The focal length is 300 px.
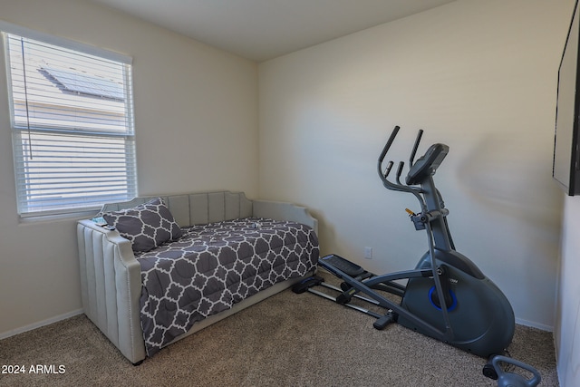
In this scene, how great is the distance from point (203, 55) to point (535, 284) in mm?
3725

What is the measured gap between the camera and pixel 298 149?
142 inches

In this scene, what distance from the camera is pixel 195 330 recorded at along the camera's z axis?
217 centimetres

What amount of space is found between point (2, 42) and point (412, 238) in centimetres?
354

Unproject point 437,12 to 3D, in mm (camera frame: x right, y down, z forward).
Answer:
(1241, -1528, 2512)

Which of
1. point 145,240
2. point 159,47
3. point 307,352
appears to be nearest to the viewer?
point 307,352

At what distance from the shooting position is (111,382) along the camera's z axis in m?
1.68

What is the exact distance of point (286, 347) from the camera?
79.2 inches

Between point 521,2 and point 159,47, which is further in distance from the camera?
point 159,47

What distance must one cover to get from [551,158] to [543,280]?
906 millimetres

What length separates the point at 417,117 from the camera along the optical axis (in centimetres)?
270

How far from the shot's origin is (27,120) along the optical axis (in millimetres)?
2203

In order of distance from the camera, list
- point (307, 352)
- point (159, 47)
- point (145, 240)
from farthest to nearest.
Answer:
point (159, 47)
point (145, 240)
point (307, 352)

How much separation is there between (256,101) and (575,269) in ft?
11.5

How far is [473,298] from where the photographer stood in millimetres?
1913

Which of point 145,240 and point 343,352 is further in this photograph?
point 145,240

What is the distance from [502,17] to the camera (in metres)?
2.23

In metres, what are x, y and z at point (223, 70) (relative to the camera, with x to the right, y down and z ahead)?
(-0.79, -1.46, 3.52)

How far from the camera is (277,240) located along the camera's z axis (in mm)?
2781

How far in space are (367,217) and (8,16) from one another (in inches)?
129

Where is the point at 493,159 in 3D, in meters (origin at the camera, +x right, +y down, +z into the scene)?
(1.60, -0.27, 2.34)

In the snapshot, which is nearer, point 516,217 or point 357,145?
point 516,217

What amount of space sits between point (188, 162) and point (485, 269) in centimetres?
298
